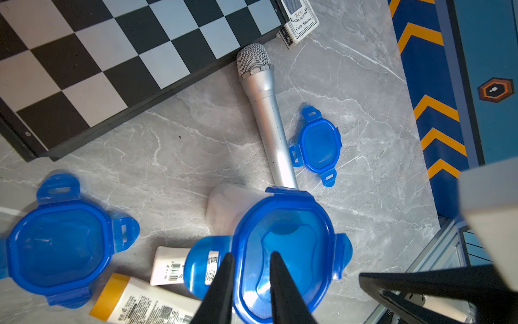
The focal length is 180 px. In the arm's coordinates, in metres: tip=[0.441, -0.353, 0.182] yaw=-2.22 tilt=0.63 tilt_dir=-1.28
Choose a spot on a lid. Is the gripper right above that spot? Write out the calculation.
Lid: pixel (283, 241)
Spot straight below the gripper: (243, 249)
Error right in the image ≈ 0.029 m
Error up in the image ≈ 0.000 m
Image right, in the arm's axes = (cos(yaw), sin(yaw)) = (cos(-2.22), sin(-2.22)) = (-0.605, -0.797)
Image up, in the arm's axes = (-sin(yaw), cos(yaw)) = (0.797, -0.605)
Move = error right * image right + error up * image up = 0.029 * (-0.605, -0.797) + 0.000 * (0.797, -0.605) = (-0.018, -0.023) m
New position = tip + move = (0.441, -0.353) + (-0.018, -0.023) = (0.423, -0.376) m
Length of the move = sqrt((-0.018)^2 + (-0.023)^2) = 0.029 m
Lined up (within 0.02 m)? 0.029 >= 0.02, so no
